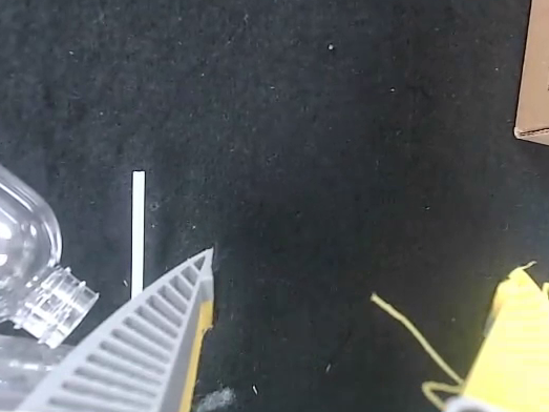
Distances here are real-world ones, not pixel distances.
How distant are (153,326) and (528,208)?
17.0 cm

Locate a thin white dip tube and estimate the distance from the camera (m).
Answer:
[139,235], 0.171 m

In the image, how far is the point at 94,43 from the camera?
169 mm

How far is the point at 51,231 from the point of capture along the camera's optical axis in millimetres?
164

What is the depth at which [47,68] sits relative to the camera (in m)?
0.166

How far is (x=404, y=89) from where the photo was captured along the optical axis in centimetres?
19.2

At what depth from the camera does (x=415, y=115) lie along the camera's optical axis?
193 millimetres

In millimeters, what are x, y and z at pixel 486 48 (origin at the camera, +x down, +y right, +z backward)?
(-66, 89, -199)

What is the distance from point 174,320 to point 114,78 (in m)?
0.105

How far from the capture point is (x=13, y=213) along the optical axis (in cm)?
15.8

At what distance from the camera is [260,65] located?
7.13 inches

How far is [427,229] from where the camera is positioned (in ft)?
0.633

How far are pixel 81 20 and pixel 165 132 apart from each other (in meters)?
0.048

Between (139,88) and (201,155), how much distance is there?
32 millimetres

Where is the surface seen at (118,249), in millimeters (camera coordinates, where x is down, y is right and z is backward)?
(15, -55, -169)
